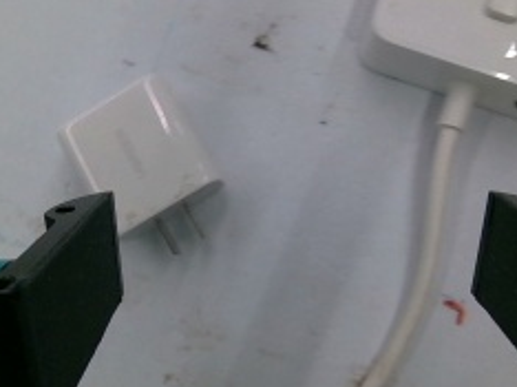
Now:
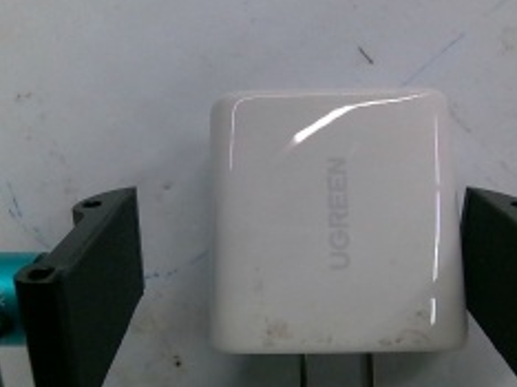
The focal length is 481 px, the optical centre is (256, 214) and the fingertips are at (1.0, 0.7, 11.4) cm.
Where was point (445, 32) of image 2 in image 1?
[162, 27]
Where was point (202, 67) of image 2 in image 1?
[49, 115]
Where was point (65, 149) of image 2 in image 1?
[7, 195]
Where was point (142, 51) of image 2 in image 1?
[15, 124]
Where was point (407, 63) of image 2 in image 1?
[151, 55]
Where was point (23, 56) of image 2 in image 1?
out of view
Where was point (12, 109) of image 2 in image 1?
out of view
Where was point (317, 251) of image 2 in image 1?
[130, 176]
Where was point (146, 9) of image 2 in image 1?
[5, 101]
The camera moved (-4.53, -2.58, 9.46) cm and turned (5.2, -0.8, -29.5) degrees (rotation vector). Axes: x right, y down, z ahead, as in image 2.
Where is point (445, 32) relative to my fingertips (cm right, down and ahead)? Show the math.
Same point in image 1: (162, 27)
Lens distortion: small
Without the rotation = (162, 27) rotated by (-5.2, 0.8, 29.5) degrees = (261, 55)
Parallax in x = 261 - 445 = -184 px
Pixels from centre = 261 - 256 = 5 px
Depth = (focal length * move right - pixels from centre * move ahead) / parallax = (481 * (-4.53) - 5 * 9.46) / (-184) = (-2178.93 - 47.3) / (-184) = -2226.23 / (-184) = 12.1 cm
Right of the camera = (x - centre x) * depth / focal length = (445 - 256) * 12.1 / 481 = 4.8 cm
Down from the camera = (y - centre y) * depth / focal length = (32 - 214) * 12.1 / 481 = -4.6 cm
From the fingertips = (right, down, depth) - fingertips = (4.8, -4.6, 12.1) - (1.0, 0.7, 11.4) = (3.8, -5.3, 0.7) cm
If I closed now, would that point be between the fingertips? no
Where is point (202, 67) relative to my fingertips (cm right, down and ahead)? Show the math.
Same point in image 1: (49, 115)
Lens distortion: small
Without the rotation = (49, 115) rotated by (-5.2, 0.8, 29.5) degrees = (124, 74)
Parallax in x = 124 - 202 = -78 px
Pixels from centre = 124 - 256 = -132 px
Depth = (focal length * move right - pixels from centre * move ahead) / parallax = (481 * (-4.53) - (-132) * 9.46) / (-78) = (-2178.93 - (-1248.72)) / (-78) = -930.21 / (-78) = 11.9 cm
Right of the camera = (x - centre x) * depth / focal length = (202 - 256) * 11.9 / 481 = -1.3 cm
Down from the camera = (y - centre y) * depth / focal length = (67 - 214) * 11.9 / 481 = -3.6 cm
From the fingertips = (right, down, depth) - fingertips = (-1.3, -3.6, 11.9) - (1.0, 0.7, 11.4) = (-2.3, -4.3, 0.5) cm
If I closed now, would that point be between the fingertips? no
